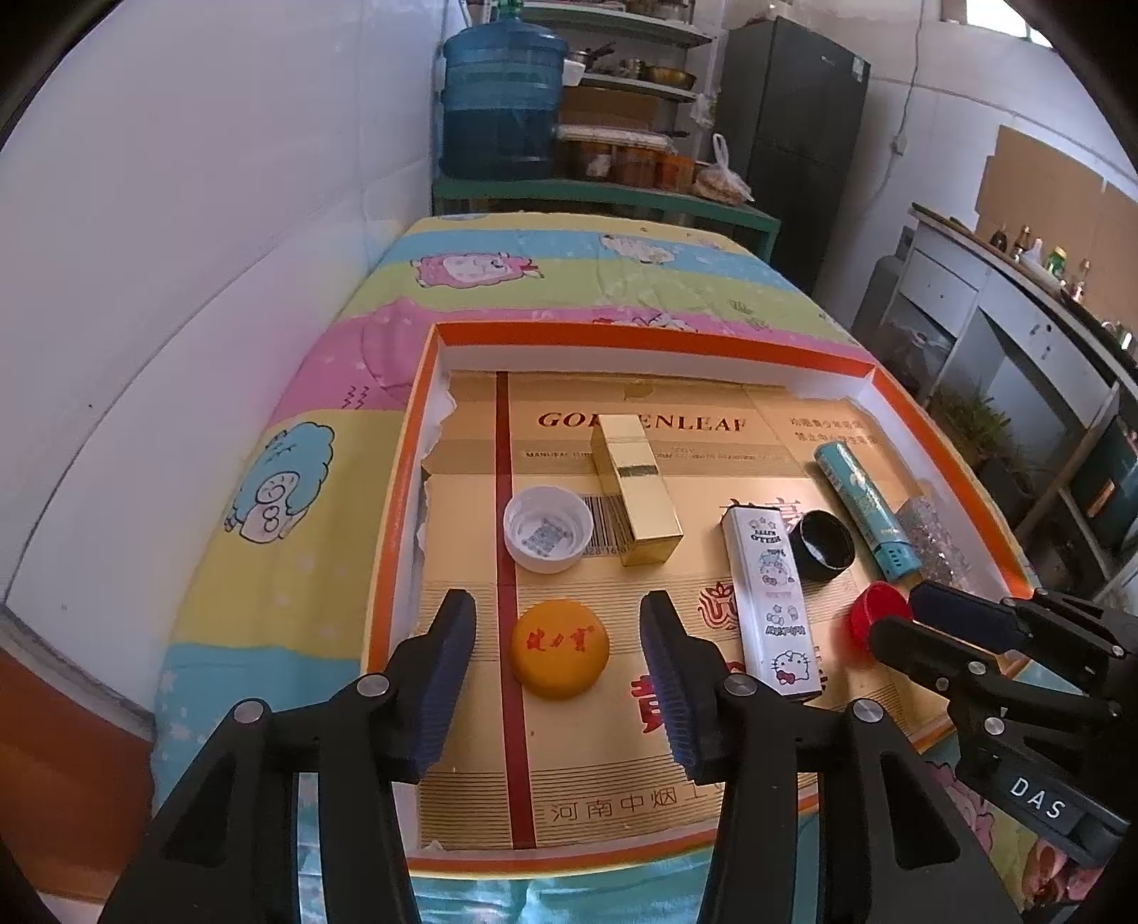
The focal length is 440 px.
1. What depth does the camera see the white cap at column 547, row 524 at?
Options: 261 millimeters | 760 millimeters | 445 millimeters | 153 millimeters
153 millimeters
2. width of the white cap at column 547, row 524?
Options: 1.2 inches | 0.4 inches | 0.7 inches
1.2 inches
